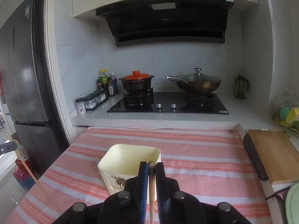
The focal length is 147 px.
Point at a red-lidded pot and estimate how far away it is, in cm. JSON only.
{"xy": [137, 81], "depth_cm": 93.4}
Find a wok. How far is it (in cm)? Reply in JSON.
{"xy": [197, 82], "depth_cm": 79.7}
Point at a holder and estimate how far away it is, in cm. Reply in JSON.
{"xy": [124, 162], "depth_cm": 47.1}
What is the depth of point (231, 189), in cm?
39.5
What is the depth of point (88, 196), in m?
0.421
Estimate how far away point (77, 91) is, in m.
0.949
